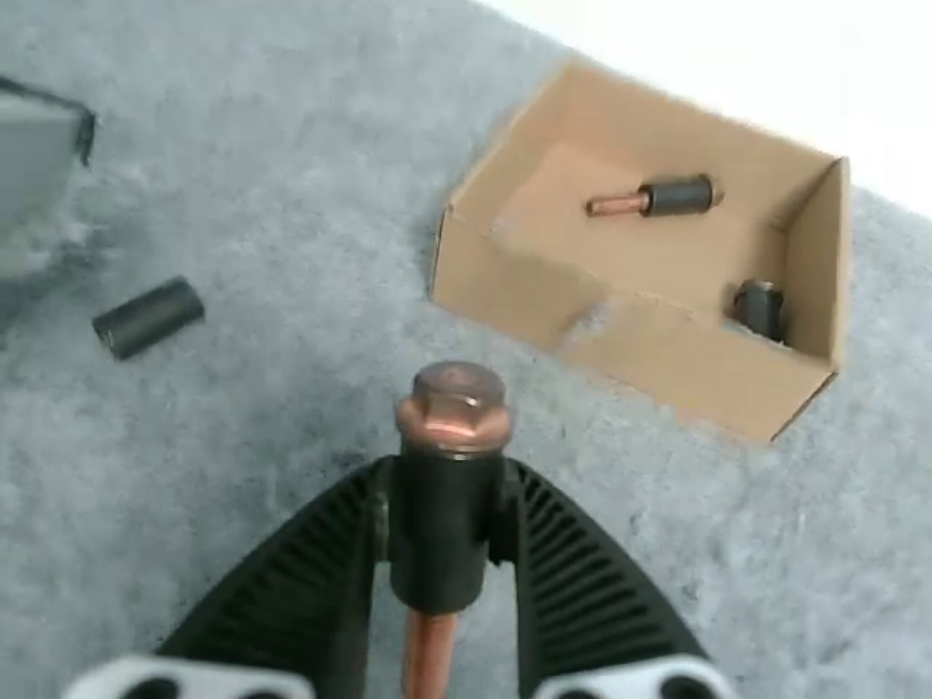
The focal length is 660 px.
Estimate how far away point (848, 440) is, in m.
0.27
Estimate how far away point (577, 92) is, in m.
0.34
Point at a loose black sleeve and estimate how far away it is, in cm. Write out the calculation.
Location: (149, 316)
Endpoints: (137, 295), (160, 339)
Size in pixels = sqrt((160 - 137)^2 + (339 - 295)^2) = 50 px
Actual size: about 1.8 cm
Depth = focal length * actual size / size in pixels = 660 * 1.8 / 50 = 23.8 cm
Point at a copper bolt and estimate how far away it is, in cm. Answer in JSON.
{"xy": [452, 409], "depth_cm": 10.8}
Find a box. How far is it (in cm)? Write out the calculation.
Location: (626, 341)
Endpoints: (467, 177), (847, 317)
Size in pixels = sqrt((847 - 467)^2 + (317 - 177)^2) = 405 px
Actual size: about 14.9 cm
Depth = focal length * actual size / size in pixels = 660 * 14.9 / 405 = 24.3 cm
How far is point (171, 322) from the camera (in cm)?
24.3
